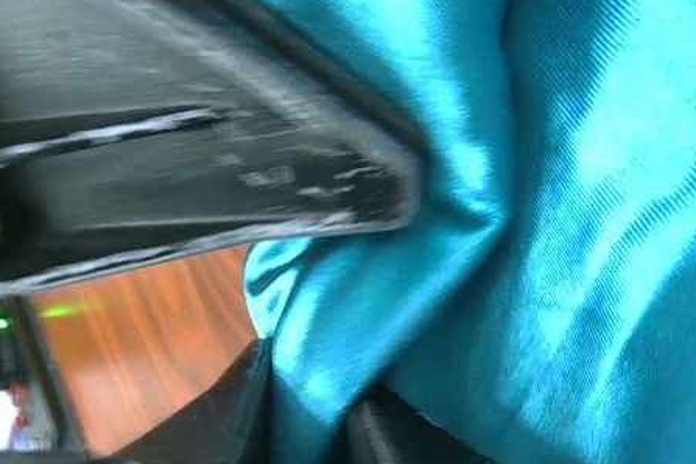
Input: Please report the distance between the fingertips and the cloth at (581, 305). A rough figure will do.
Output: about 3 inches
